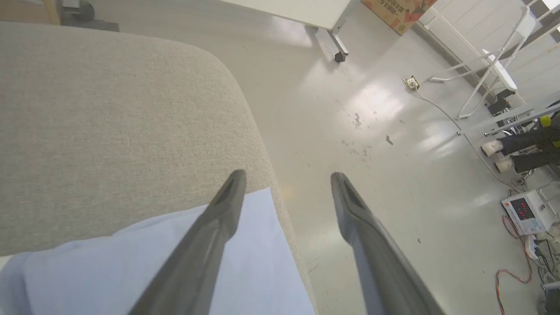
The surface at (118, 124) — depth? (in inches) Format: JSON

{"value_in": 8.6}

The surface at (459, 209) — depth? (in inches) Format: JSON

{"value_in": 42.4}

The floor located at (372, 109) — depth? (in inches) Format: JSON

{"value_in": 44.9}

